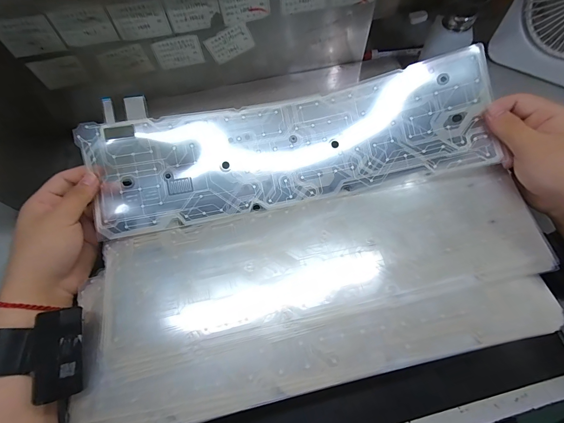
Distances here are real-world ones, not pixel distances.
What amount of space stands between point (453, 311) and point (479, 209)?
11.1 cm

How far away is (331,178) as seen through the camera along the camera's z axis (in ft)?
1.049

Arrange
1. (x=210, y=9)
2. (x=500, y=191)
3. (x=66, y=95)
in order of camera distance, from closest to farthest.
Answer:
(x=500, y=191)
(x=210, y=9)
(x=66, y=95)

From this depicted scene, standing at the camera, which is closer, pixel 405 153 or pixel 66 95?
pixel 405 153

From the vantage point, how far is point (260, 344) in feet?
0.847

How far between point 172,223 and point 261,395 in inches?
7.46

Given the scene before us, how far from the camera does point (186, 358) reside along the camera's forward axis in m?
0.255

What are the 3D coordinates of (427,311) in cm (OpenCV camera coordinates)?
(13.4, 9.2, 26.4)

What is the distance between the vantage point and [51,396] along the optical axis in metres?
0.227

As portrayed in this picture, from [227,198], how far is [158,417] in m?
0.207

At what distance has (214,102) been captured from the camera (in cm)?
43.0

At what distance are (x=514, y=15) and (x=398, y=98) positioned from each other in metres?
0.305

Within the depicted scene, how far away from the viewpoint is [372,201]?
0.311 m

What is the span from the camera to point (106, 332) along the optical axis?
267mm

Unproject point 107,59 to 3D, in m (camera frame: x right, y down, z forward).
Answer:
(-0.224, -0.194, 0.367)

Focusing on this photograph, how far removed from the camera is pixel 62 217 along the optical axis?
0.278 meters

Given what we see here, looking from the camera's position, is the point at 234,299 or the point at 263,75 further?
the point at 263,75

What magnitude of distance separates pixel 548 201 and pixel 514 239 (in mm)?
47

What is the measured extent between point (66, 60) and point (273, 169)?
30.1 centimetres

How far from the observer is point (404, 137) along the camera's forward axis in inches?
12.28

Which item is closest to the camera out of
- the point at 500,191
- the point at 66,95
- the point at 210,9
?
the point at 500,191

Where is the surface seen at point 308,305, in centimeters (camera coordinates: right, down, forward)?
(2.5, 8.8, 27.1)

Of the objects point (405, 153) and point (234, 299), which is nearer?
point (234, 299)
